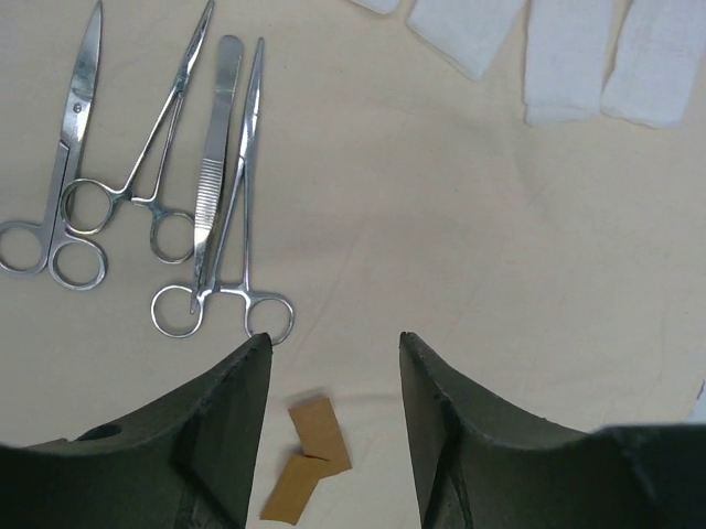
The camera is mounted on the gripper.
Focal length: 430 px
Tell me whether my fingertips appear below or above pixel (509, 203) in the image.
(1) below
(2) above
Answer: (1)
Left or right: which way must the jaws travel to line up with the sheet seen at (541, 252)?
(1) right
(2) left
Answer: (1)
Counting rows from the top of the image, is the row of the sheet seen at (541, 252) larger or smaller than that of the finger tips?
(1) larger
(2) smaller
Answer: (2)
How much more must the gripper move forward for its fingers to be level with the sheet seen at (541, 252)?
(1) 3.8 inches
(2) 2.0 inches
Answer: (1)
